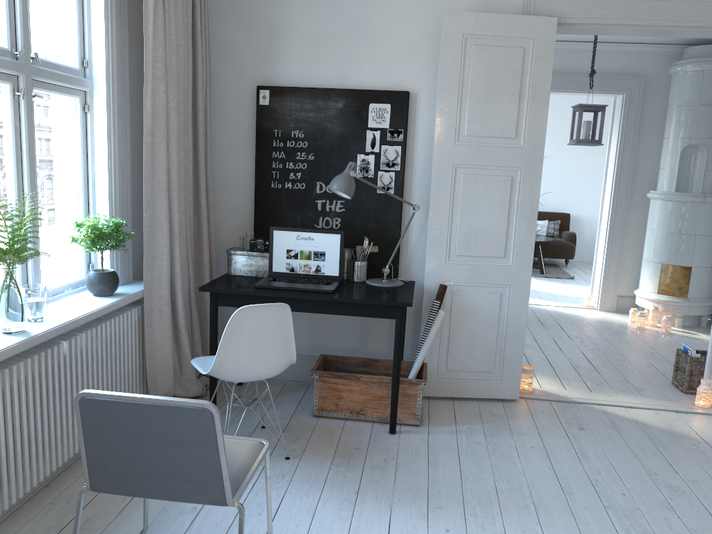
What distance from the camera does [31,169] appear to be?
8.77 ft

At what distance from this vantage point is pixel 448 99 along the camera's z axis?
3.61 metres

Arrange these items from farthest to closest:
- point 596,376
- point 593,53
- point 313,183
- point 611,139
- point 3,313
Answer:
point 611,139
point 593,53
point 596,376
point 313,183
point 3,313

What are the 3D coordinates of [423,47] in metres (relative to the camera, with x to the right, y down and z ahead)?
(0.41, -1.40, 3.73)

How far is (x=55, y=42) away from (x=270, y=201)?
1.50 m

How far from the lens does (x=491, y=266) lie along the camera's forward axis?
3.80 metres

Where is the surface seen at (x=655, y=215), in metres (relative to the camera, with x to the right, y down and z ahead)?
(3.04, -0.63, 6.27)

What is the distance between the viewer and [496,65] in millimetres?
3588

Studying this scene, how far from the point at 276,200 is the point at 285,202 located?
0.06 meters

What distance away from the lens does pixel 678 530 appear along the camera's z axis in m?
2.62

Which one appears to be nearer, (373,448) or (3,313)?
(3,313)

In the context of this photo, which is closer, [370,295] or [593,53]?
[370,295]

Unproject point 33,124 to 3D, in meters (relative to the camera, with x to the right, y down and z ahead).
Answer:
(-1.39, -0.67, 2.66)

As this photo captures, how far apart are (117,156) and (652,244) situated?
17.3 feet

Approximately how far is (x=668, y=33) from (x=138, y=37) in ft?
10.1

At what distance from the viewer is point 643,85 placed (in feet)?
20.9

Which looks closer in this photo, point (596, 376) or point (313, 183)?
point (313, 183)

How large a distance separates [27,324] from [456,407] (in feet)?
8.03

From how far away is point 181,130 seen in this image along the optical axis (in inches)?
135

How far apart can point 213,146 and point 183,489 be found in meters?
2.66

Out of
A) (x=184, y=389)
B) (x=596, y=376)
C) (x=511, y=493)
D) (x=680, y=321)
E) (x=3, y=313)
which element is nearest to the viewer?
(x=3, y=313)

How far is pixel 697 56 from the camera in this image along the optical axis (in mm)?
5892

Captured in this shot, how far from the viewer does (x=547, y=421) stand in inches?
145
